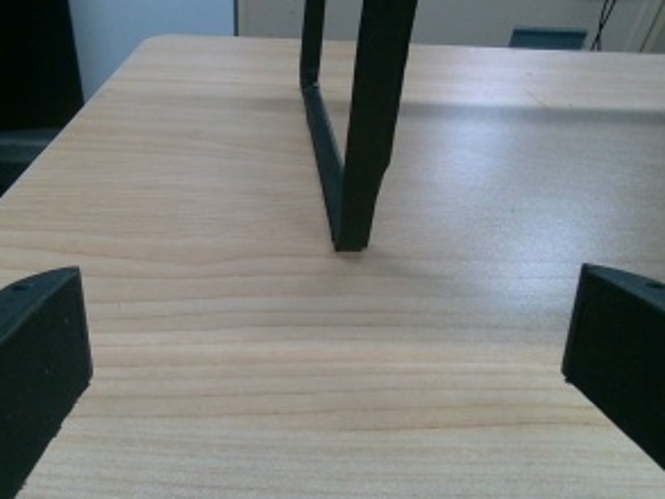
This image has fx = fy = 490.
Query: Depth estimate for the point at x=162, y=30, please.
Result: 50.0 inches.
Query: I'd like the distance from the camera to the point at x=352, y=391.
Result: 6.1 inches.
Query: Camera-to-point at x=173, y=218 range?
Result: 8.5 inches.
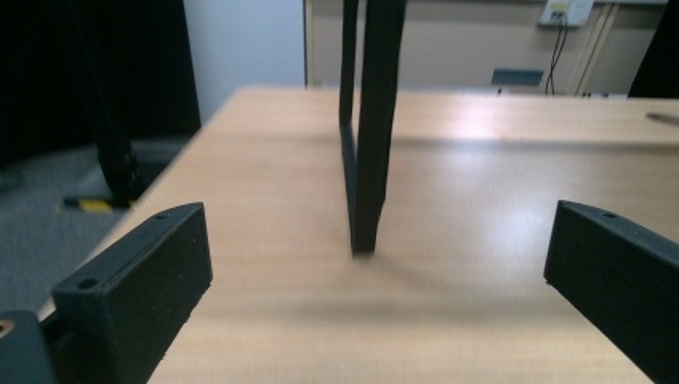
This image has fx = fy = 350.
Query: Depth estimate for the point at x=511, y=218, please.
Result: 9.5 inches.
Query: I'd like the distance from the camera to the point at x=612, y=117.
Result: 16.9 inches.
Query: Camera-to-point at x=228, y=34 range?
Result: 50.6 inches.
